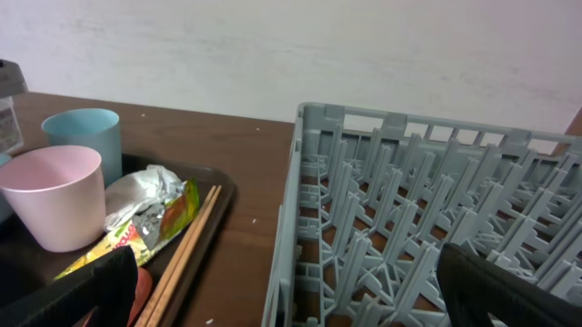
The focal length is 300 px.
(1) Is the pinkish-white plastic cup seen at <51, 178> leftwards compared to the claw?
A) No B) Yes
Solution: B) Yes
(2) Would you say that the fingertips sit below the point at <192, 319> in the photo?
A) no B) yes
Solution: A) no
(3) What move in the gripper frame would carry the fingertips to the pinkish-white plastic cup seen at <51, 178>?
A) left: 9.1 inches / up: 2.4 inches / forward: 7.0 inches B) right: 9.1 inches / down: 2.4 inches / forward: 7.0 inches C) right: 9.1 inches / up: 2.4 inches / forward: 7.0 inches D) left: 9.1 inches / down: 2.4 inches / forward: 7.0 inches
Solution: D) left: 9.1 inches / down: 2.4 inches / forward: 7.0 inches
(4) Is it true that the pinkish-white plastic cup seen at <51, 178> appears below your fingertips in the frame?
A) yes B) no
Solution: B) no
